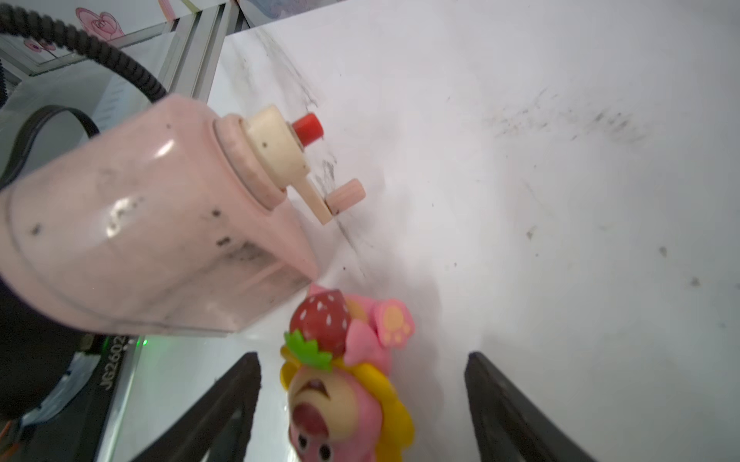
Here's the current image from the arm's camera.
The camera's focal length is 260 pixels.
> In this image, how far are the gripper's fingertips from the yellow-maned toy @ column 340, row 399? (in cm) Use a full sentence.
The Euclidean distance from the gripper fingertips to the yellow-maned toy @ column 340, row 399 is 1.5 cm.
